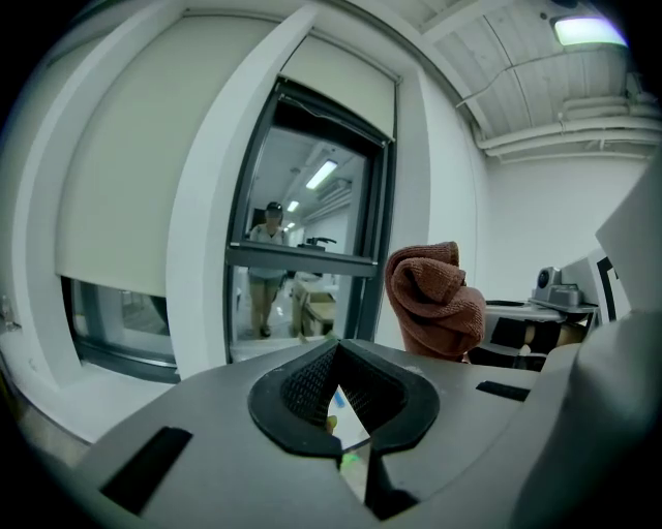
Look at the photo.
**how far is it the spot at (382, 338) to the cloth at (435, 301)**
854 mm.

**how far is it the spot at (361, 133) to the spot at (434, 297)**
1022 mm.

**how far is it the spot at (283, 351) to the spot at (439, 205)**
872 mm.

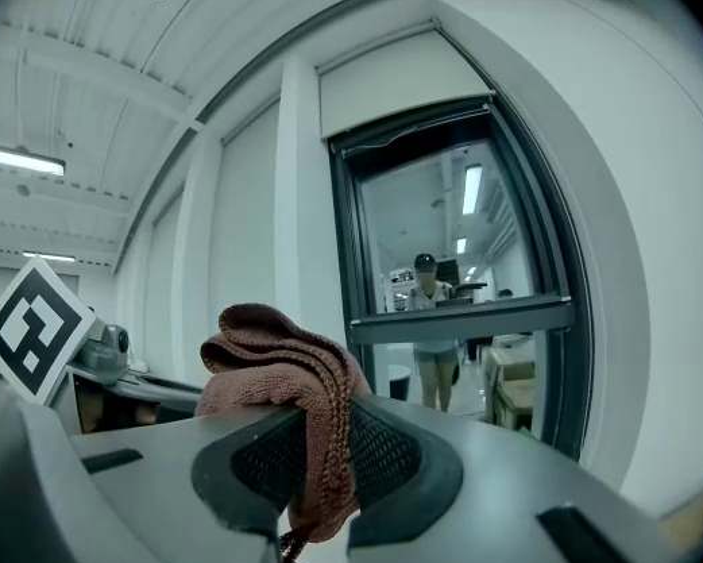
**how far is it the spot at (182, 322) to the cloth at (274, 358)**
1227 mm.

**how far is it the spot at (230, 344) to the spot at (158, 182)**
2767 mm.

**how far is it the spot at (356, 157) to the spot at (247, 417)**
1027 mm.

